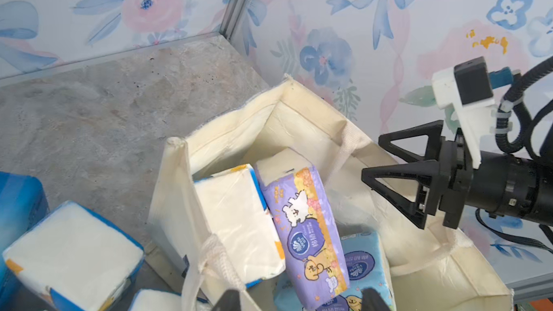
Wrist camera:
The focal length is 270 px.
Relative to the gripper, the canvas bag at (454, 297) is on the right.
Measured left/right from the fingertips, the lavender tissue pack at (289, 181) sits 11 millimeters left.
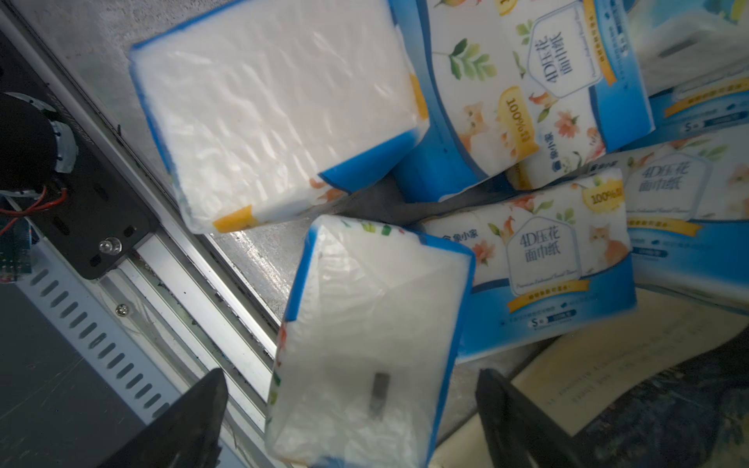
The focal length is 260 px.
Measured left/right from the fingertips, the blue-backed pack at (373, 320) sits 5 millimeters right.
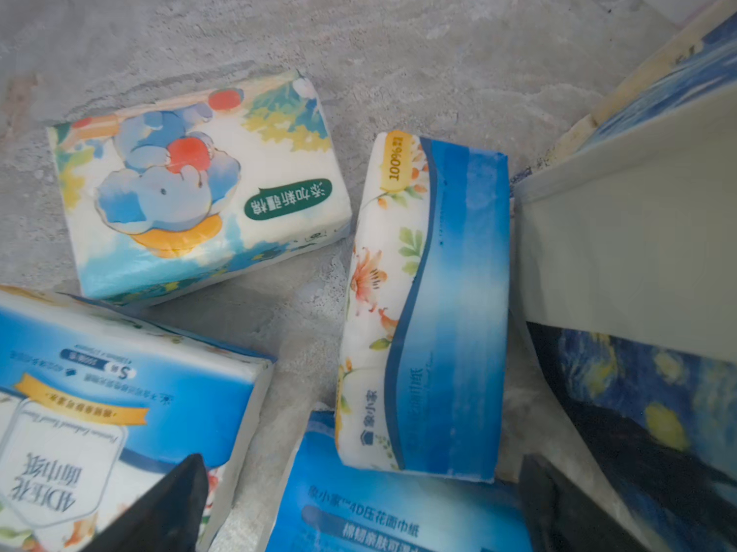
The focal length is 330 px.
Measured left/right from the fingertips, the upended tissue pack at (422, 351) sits 21 millimeters right.
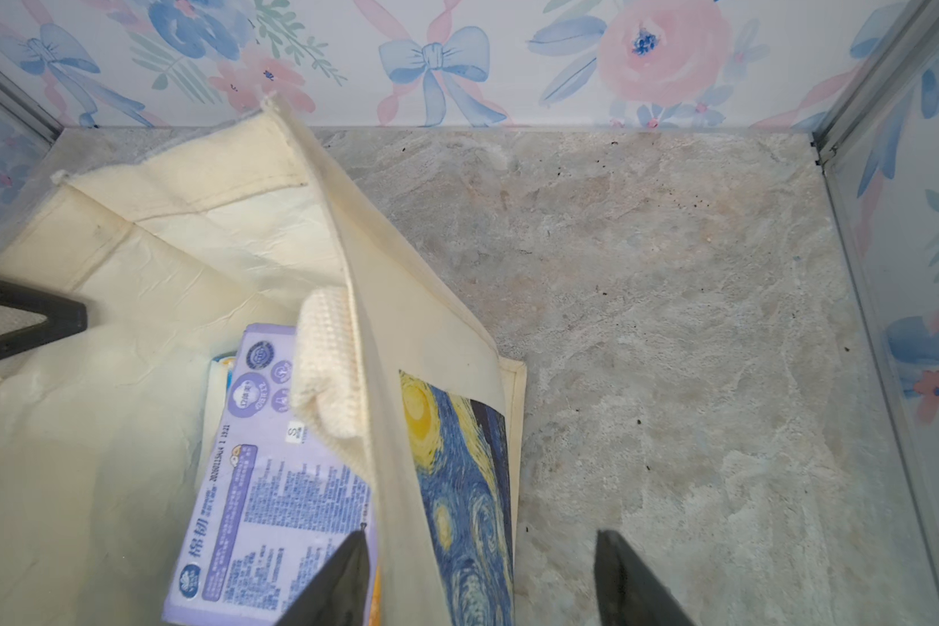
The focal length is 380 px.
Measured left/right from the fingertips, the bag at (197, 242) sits 170 millimeters left.
